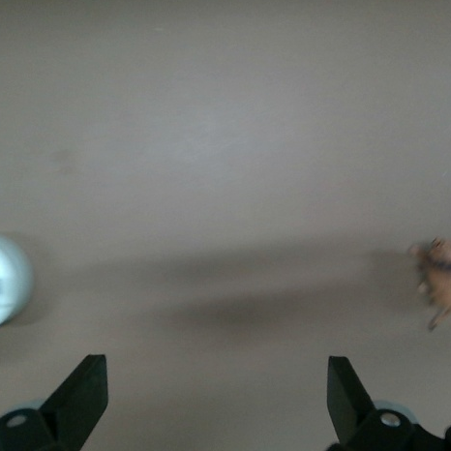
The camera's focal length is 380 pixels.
Prompt: Relative to the hand, does the lion statue near (x=442, y=277) fall on the left or right? Reply in plain English.
Response: The answer is right.

Prompt: If we only count the gripper's forward direction, how far is the lion statue near (x=442, y=277) from the fingertips? Reply in plain English.
Response: 269 millimetres in the pointing direction.

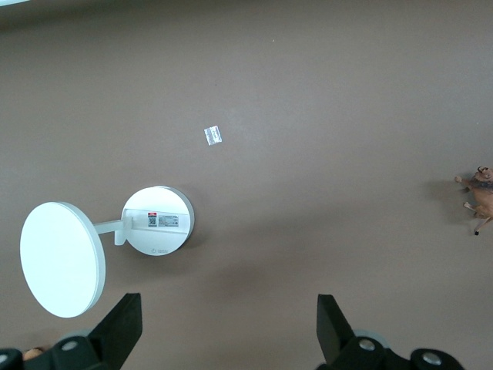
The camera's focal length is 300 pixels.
Prompt: Relative to the hand, does the small label near (x=212, y=136) fall on the left or right? Reply in plain English.
Response: The answer is left.

Prompt: If we only count the gripper's forward direction, how far is the small label near (x=212, y=136) from the fingertips? Reply in plain English.
Response: 376 millimetres in the pointing direction.

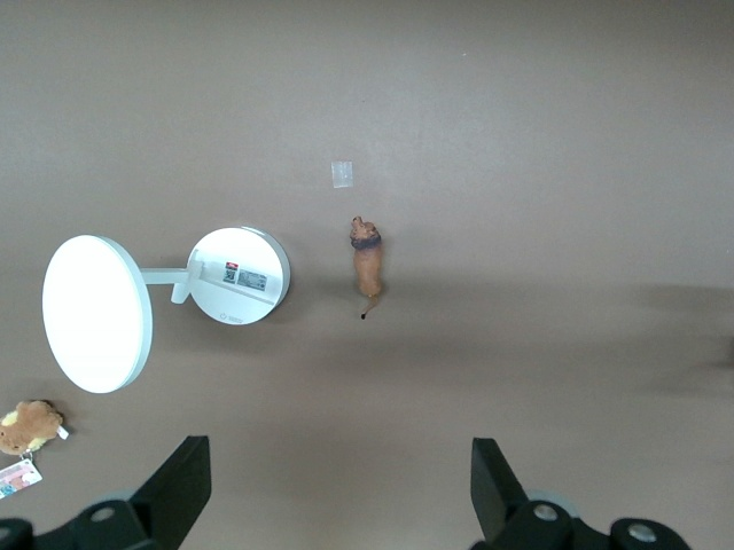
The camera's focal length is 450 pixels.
Prompt: Relative to the hand, does the disc near (x=99, y=312) fall on the left or right? Reply in plain English.
Response: The answer is left.

Prompt: If we only count the gripper's forward direction, how far is the disc near (x=99, y=312) from the fingertips? Reply in plain English.
Response: 168 millimetres in the pointing direction.

